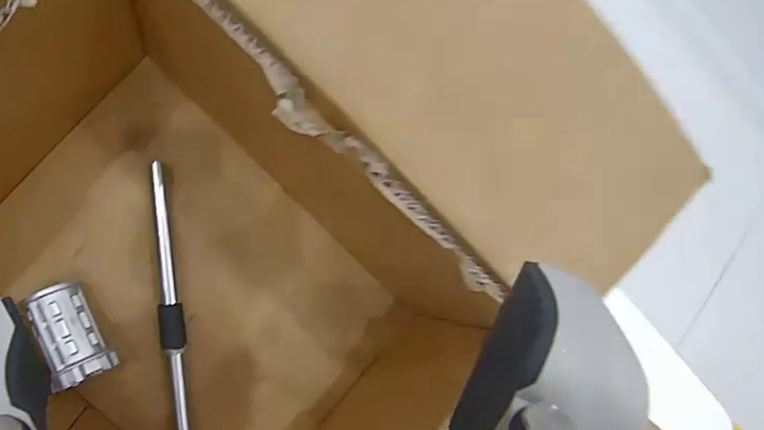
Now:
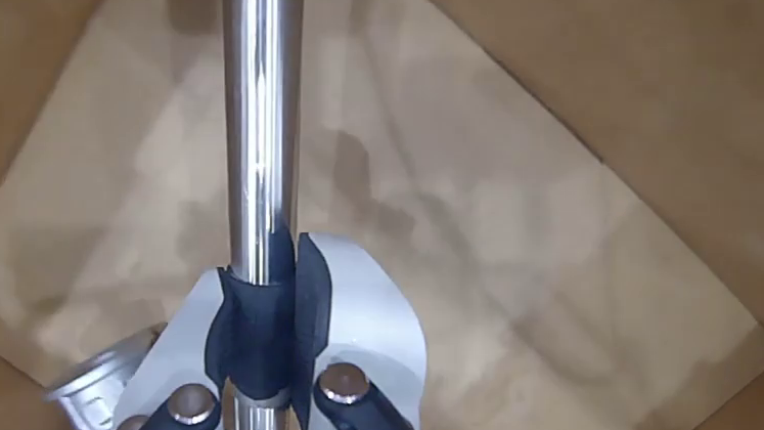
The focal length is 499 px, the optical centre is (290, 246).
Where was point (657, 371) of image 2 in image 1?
[354, 323]
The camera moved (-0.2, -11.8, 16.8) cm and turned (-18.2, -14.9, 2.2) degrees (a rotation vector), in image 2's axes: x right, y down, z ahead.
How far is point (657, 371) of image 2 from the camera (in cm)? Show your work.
Match in image 1: (354, 323)
Lens distortion: too large to triangulate
Depth by eye ~ 20.4 cm
